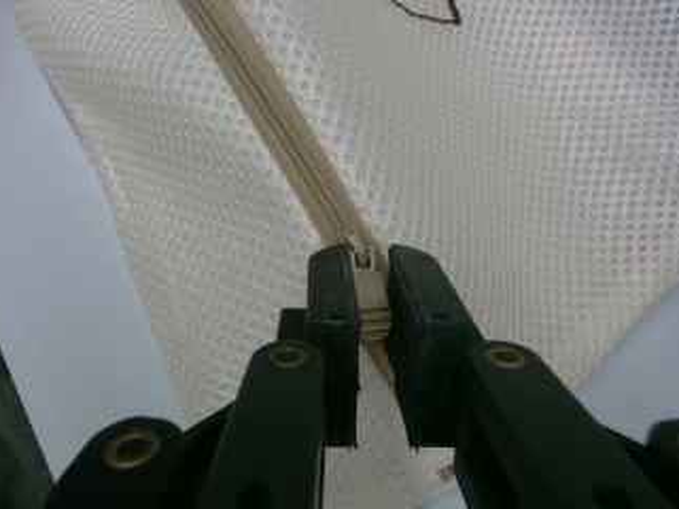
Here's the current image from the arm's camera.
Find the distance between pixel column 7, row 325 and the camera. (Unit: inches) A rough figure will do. The depth is 6in.
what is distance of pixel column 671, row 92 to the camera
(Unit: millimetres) Depth: 162mm.
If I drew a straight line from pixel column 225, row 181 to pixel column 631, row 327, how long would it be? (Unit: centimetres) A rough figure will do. The distance is about 14cm.
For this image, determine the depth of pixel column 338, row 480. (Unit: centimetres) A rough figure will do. 11cm.
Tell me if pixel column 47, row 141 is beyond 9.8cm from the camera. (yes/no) Yes.
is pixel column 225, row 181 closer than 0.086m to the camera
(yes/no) No.
